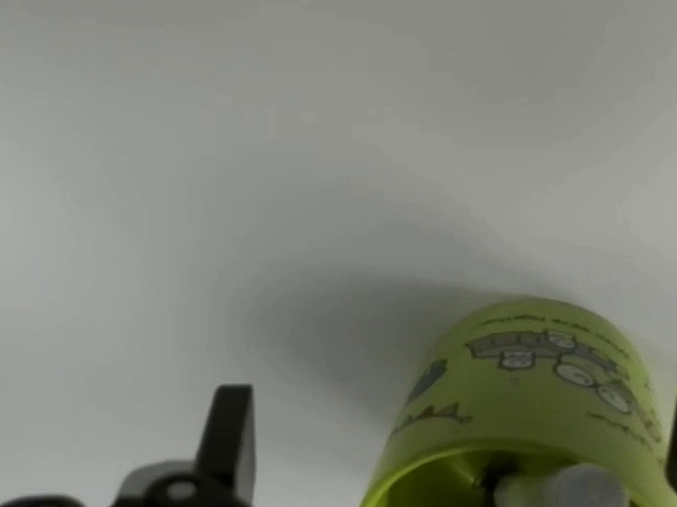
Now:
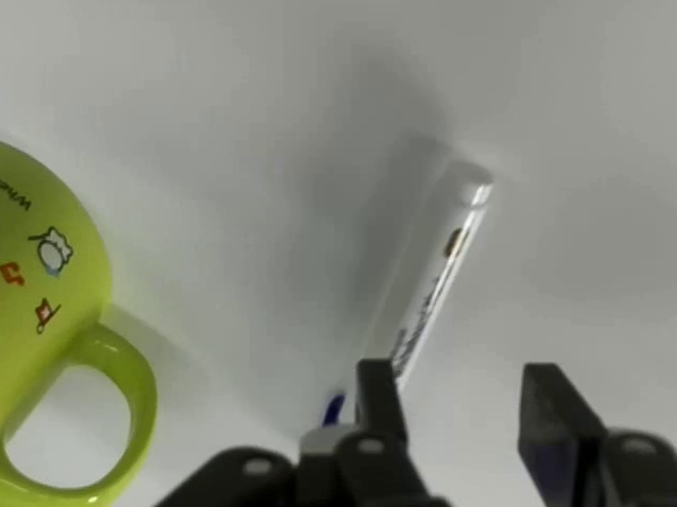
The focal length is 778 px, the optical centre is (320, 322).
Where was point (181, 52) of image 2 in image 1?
hidden
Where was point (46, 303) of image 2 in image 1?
out of view
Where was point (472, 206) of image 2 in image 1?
out of view
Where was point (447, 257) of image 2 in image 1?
out of view
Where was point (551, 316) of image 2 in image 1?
out of view
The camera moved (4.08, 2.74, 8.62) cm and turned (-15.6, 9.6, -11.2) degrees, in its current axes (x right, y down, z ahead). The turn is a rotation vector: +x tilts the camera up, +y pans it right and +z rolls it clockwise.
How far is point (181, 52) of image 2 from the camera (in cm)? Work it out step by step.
In image 1: hidden, so can't triangulate
Depth ≈ 21.3 cm
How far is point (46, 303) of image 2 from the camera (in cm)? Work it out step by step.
In image 1: out of view, so can't triangulate
Depth ≈ 22.7 cm
